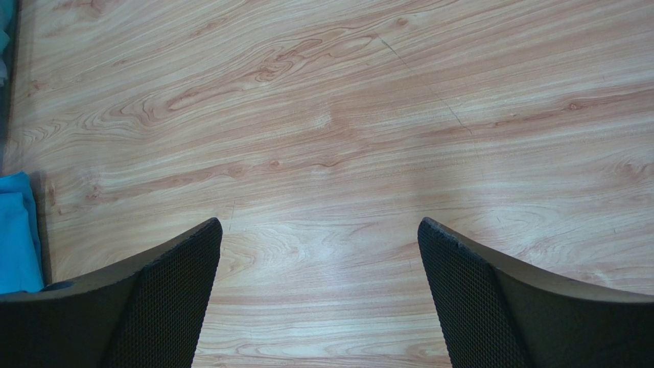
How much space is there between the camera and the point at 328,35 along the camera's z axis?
33.2 centimetres

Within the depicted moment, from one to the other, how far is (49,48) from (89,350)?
0.621m

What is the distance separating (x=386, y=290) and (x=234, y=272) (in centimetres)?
16.1

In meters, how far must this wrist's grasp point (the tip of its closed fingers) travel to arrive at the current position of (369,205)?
0.160

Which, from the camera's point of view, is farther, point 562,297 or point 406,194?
point 406,194

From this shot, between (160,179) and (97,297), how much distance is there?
1.196 feet

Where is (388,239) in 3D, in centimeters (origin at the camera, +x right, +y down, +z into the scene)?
(5.9, 5.1, 29.5)

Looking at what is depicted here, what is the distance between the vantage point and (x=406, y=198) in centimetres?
29.2

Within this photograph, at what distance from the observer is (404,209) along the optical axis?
292 mm

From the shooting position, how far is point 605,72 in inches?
9.69

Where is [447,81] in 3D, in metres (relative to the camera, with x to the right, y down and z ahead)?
(0.109, -0.089, 0.287)

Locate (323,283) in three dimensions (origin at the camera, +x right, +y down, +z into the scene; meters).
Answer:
(0.000, 0.096, 0.314)

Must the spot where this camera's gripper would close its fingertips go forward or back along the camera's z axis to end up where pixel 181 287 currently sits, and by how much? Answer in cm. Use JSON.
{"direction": "back", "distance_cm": 4.4}

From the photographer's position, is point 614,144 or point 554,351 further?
point 614,144

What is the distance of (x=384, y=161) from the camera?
301mm

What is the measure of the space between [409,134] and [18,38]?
649 mm

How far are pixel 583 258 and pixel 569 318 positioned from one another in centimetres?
24.0

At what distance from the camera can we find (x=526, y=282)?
7.4cm

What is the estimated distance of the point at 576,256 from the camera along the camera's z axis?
9.60 inches

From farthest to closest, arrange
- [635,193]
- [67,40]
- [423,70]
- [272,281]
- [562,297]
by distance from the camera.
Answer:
[67,40]
[272,281]
[423,70]
[635,193]
[562,297]

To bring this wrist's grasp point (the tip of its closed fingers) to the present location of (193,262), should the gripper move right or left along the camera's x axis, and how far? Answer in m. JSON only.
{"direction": "left", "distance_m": 0.045}

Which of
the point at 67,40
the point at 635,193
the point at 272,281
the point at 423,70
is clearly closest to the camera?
the point at 635,193

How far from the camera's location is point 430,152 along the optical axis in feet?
0.944

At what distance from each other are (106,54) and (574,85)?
54.4 cm

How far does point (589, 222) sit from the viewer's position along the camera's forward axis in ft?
0.795

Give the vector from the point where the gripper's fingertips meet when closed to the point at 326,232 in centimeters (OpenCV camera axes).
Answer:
(0.4, 3.0, 16.7)

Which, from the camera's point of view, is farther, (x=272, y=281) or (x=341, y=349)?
(x=272, y=281)
